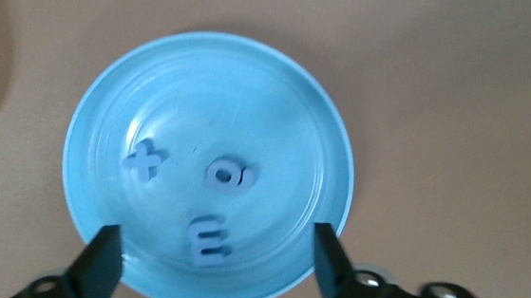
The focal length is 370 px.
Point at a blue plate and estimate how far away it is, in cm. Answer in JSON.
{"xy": [206, 145], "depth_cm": 26.5}
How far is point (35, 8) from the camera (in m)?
0.26
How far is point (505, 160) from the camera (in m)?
0.27
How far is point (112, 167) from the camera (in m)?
0.27
